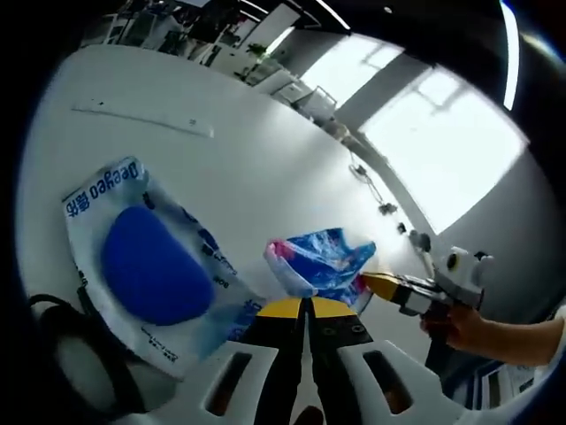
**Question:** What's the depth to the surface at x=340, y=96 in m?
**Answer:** 2.652

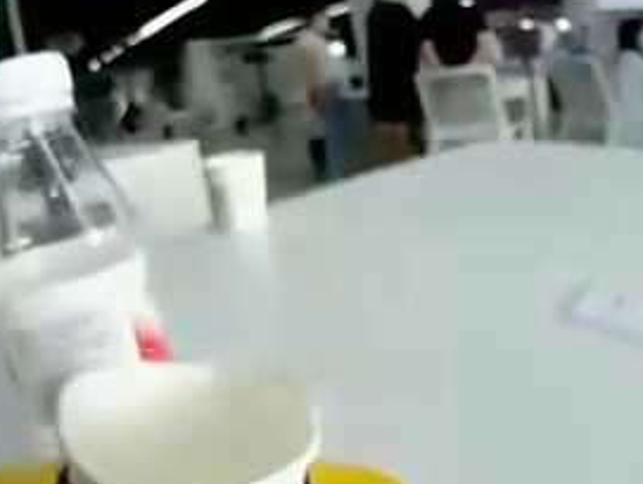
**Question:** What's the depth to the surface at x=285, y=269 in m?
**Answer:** 0.437

